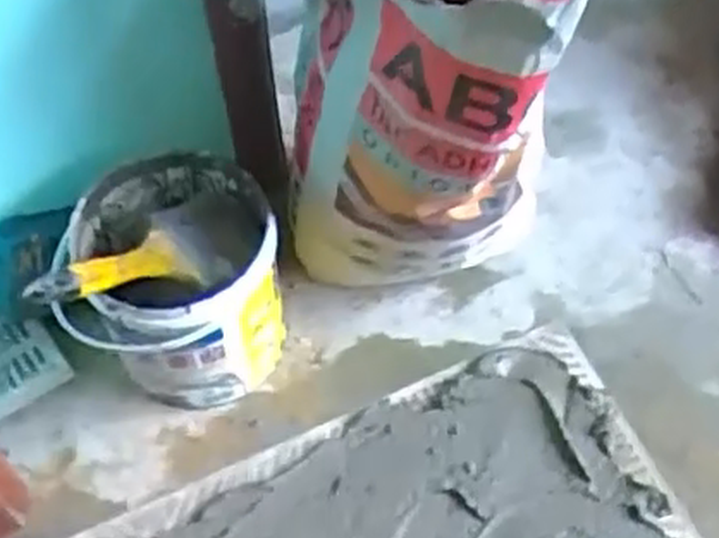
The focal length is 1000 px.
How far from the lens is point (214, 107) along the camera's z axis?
1057mm

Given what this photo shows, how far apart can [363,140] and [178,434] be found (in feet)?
1.23

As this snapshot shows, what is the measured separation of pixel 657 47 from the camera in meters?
1.15

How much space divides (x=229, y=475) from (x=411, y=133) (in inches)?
11.36

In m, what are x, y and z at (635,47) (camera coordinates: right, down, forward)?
(0.328, -0.264, 1.151)

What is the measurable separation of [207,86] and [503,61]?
1.549 ft

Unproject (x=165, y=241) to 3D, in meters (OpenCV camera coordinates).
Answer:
(-0.172, -0.026, 0.915)

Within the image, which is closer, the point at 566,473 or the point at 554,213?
the point at 566,473

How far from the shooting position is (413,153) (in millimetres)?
787

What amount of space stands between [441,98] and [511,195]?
0.716ft

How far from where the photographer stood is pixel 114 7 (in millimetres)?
891

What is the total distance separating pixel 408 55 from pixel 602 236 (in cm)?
47.0

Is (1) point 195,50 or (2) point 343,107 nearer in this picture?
(2) point 343,107

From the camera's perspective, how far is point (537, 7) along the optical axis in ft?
1.97

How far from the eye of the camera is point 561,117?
1149mm

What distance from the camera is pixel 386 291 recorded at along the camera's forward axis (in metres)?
1.07

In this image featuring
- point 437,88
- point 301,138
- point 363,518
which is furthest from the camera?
point 301,138

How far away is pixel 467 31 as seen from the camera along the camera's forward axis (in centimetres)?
63.3

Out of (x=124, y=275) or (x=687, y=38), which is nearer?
(x=124, y=275)

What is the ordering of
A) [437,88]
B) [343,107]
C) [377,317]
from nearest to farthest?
1. [437,88]
2. [343,107]
3. [377,317]

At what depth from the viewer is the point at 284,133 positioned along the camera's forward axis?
1.27 metres

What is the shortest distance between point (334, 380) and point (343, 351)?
3.6cm

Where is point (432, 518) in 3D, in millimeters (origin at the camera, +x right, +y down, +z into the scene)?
(46, 154, 626)
